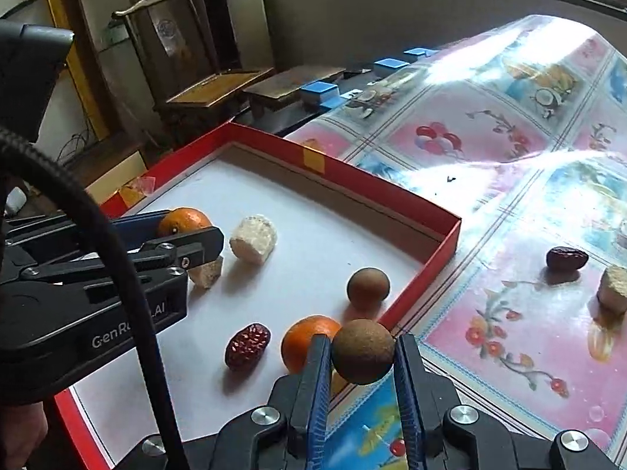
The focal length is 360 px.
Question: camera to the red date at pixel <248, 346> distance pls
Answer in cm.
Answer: 18.7 cm

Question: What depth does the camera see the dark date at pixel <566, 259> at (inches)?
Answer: 8.6 in

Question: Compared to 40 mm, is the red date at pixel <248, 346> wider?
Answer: no

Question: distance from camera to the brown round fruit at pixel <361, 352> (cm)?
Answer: 11.8 cm

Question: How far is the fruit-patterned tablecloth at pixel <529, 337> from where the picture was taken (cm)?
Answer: 19.7 cm

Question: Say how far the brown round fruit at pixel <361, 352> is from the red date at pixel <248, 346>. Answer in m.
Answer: 0.093 m

